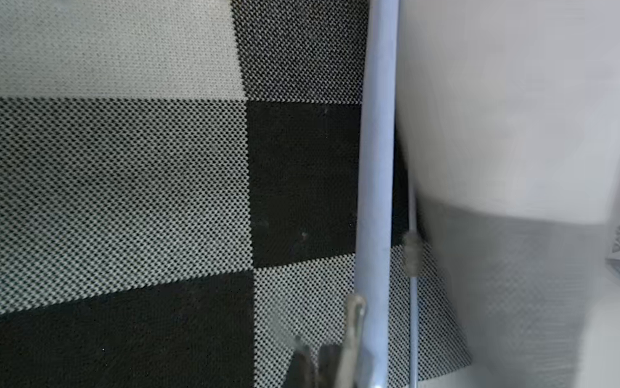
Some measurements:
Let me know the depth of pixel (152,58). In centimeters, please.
That's 17.1 cm.
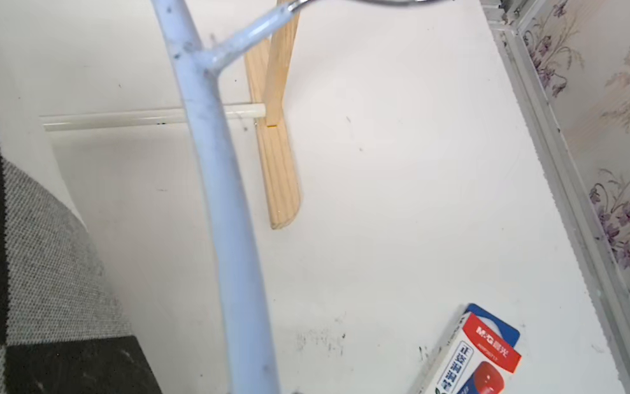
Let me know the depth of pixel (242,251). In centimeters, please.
That's 7.8 cm.
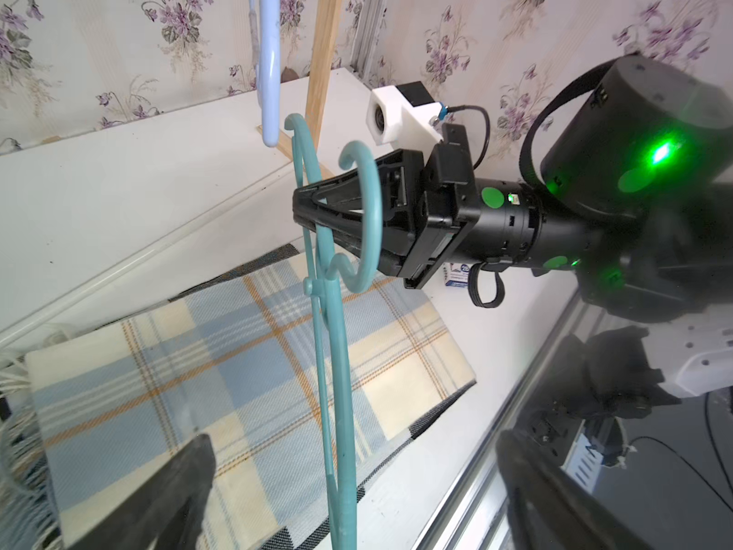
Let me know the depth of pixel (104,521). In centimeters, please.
That's 6.2 cm.
